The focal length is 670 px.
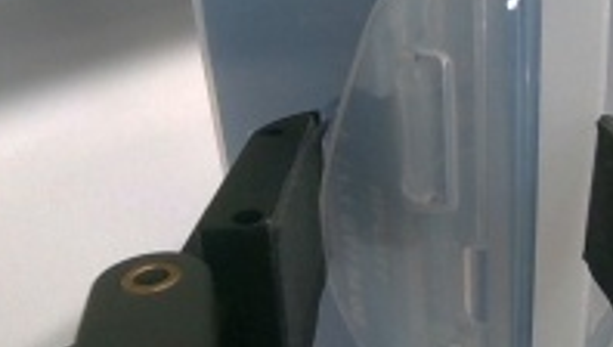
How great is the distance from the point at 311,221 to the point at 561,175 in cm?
4.9

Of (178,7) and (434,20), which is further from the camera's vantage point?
(178,7)

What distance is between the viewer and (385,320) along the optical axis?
130mm

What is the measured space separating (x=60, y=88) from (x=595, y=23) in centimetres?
15.7

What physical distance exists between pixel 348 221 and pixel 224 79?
0.050 metres

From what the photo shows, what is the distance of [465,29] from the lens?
9.6cm

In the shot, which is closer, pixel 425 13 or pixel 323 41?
pixel 425 13

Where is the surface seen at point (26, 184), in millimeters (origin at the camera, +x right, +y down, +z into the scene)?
(-74, 3, 194)

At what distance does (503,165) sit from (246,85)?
0.229 ft

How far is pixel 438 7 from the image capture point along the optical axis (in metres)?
0.098

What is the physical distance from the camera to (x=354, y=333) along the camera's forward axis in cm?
14.0

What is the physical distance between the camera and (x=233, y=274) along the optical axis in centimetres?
8.3

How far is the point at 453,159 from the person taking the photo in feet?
0.338

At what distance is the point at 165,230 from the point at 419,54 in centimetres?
12.0

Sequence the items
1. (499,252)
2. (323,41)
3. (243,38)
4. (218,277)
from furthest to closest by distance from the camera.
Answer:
1. (243,38)
2. (323,41)
3. (499,252)
4. (218,277)

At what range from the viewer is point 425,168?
0.107 metres

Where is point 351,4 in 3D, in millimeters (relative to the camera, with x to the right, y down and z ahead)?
(8, -29, 116)

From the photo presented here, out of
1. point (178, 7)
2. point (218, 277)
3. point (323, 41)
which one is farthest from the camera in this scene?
point (178, 7)

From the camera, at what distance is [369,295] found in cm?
13.1

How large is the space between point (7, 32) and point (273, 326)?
17.0cm

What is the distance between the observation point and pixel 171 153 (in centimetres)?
21.8

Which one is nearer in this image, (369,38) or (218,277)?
(218,277)

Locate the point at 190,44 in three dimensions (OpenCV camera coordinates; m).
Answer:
(-0.039, -0.045, 0.247)
